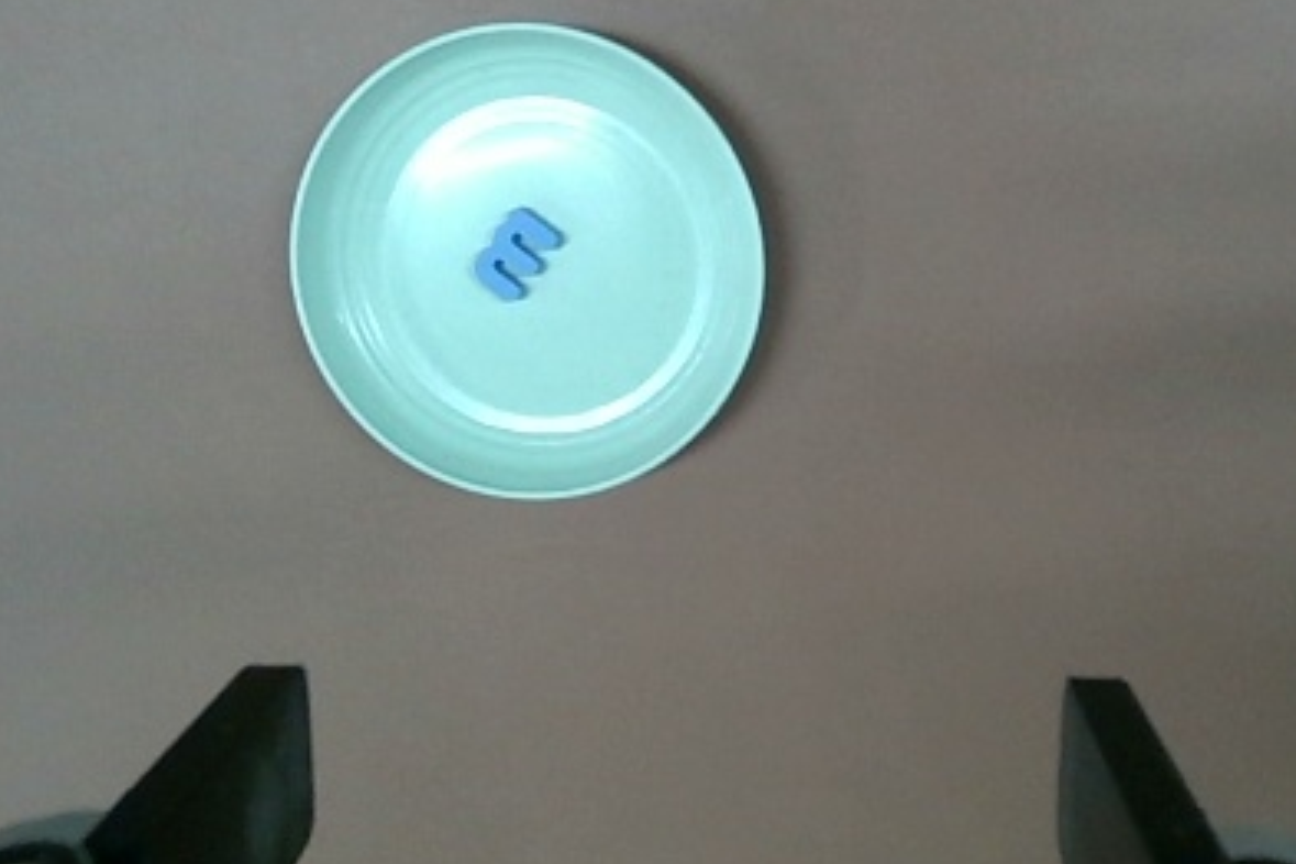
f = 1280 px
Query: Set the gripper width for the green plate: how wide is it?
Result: 198 millimeters
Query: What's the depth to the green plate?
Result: 549 millimeters
